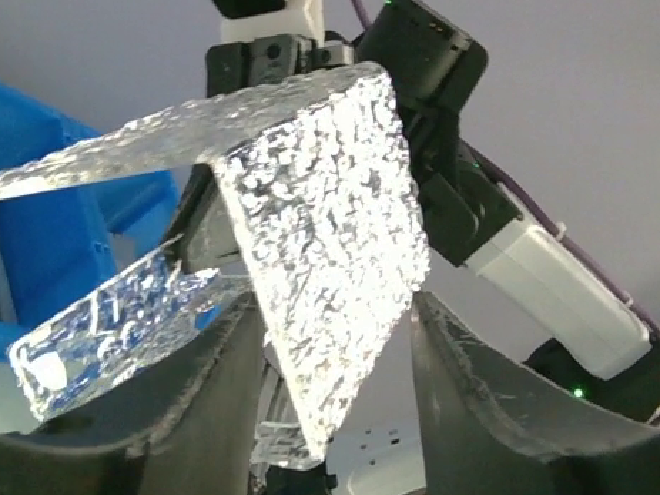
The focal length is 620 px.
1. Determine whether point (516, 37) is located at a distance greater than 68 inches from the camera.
No.
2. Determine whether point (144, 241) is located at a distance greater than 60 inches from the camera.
No.
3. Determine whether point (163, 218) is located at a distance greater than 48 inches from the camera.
No.
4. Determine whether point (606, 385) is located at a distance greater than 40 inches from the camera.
No.
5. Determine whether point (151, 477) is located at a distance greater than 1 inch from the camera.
Yes.
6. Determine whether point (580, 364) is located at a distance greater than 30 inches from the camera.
No.
